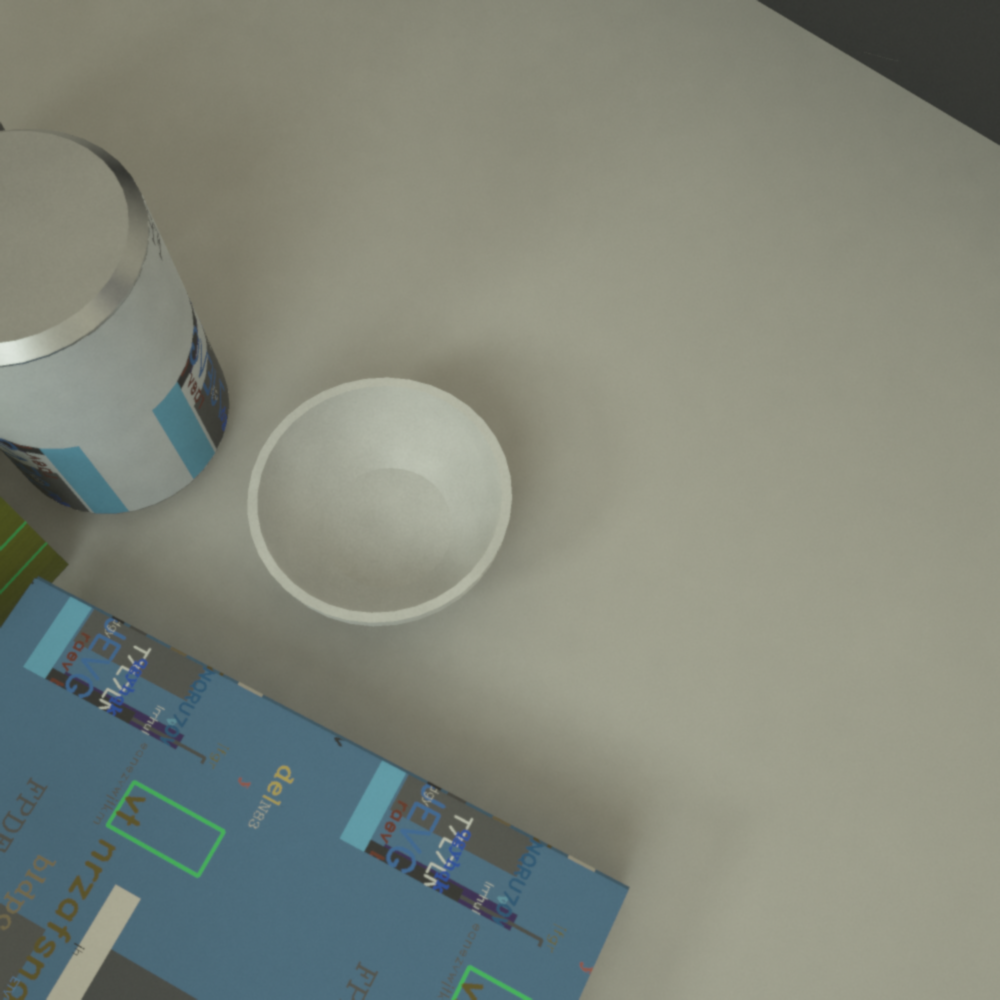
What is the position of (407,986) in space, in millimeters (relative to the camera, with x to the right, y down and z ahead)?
(-24, 128, 325)

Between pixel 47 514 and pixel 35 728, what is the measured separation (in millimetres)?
87

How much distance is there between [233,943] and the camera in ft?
1.079

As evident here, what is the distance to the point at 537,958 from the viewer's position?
32.7 cm

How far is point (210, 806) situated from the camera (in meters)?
0.343

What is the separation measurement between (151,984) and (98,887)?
0.098ft

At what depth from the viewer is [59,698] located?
1.163 ft

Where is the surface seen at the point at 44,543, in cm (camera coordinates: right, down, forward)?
(-14.1, 1.3, 38.3)

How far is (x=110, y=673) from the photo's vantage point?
1.171 feet

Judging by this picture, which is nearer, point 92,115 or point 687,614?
point 687,614

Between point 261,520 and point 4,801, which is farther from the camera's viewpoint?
point 261,520

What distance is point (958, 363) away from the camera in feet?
1.410

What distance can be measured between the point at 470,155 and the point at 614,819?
24.8 centimetres

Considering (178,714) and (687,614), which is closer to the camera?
(178,714)

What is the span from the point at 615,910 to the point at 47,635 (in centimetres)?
18.0

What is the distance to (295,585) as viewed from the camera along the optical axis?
0.368 metres

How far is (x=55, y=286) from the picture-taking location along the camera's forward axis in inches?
12.45
